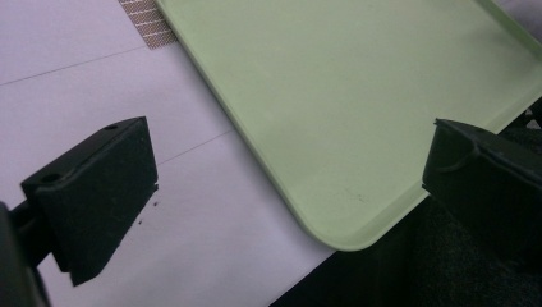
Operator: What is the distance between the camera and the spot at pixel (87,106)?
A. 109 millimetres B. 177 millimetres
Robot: B
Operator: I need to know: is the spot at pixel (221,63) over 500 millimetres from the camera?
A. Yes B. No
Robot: B
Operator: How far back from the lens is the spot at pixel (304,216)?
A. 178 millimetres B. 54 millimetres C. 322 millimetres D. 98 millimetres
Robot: A
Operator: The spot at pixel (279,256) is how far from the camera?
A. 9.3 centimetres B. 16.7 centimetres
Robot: B
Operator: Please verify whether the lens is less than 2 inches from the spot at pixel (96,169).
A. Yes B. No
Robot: B
